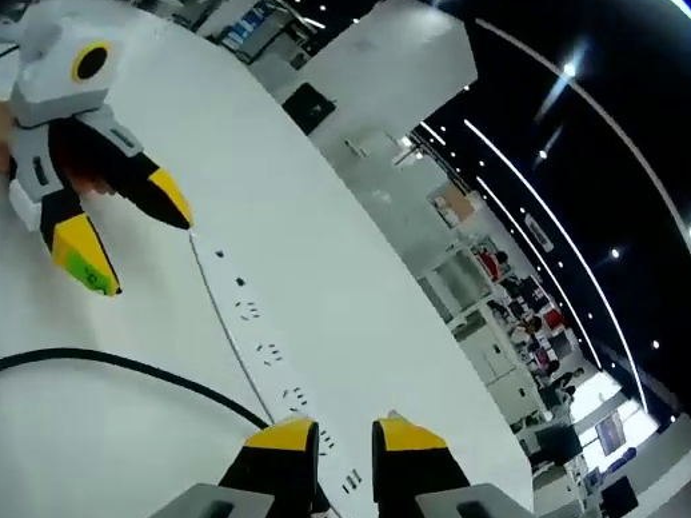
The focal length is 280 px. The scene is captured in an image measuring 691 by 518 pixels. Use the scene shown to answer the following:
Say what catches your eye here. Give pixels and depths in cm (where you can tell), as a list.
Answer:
- cable (111, 361)
- strip (262, 345): 22.0 cm

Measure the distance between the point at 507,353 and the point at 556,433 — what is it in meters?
0.76

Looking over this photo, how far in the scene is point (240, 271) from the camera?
26.1 cm

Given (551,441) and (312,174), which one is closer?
(312,174)

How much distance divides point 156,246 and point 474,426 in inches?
22.13

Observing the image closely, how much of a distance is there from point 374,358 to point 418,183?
201.7cm

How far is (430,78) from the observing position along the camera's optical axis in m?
2.46

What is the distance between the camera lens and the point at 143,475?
3.32 inches

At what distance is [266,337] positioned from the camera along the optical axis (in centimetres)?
22.9

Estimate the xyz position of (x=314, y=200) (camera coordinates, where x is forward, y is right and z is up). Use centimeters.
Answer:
(55.8, -6.3, 11.7)

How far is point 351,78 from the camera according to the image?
2378mm

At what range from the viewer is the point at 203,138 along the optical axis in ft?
1.25

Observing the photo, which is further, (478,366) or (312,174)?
(478,366)

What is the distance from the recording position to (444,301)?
6.387 feet

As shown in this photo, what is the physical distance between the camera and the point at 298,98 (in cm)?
232.2

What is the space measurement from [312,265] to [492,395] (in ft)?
6.58

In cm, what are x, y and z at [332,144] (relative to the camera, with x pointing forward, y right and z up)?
(270.4, -12.5, 116.1)

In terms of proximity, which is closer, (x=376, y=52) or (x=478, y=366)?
(x=478, y=366)
